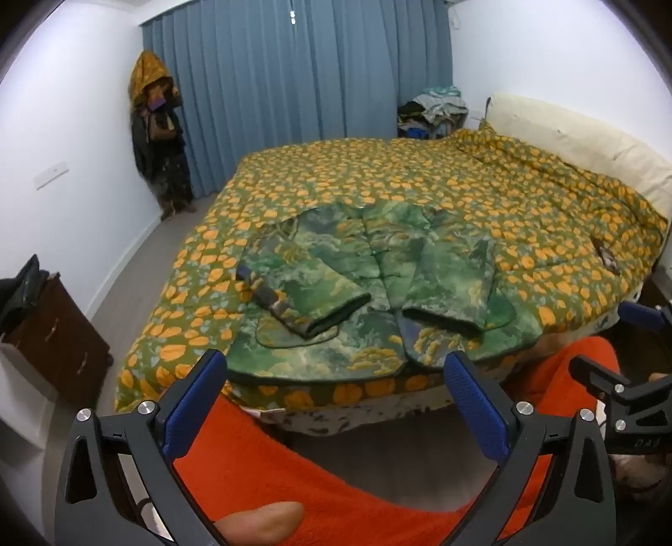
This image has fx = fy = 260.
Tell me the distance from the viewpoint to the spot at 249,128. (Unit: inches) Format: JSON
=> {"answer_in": 84.5}
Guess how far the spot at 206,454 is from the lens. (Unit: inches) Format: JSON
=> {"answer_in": 8.1}
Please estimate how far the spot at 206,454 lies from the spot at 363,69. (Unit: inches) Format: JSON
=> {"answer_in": 109.7}
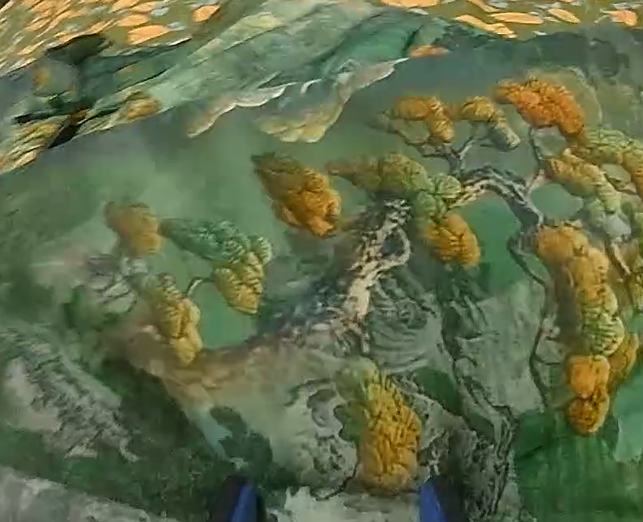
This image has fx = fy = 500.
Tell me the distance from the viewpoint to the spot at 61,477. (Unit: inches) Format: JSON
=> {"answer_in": 4.0}
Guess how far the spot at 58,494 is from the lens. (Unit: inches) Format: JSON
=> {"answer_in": 3.9}
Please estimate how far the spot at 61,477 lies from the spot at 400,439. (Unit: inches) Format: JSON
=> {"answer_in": 3.3}
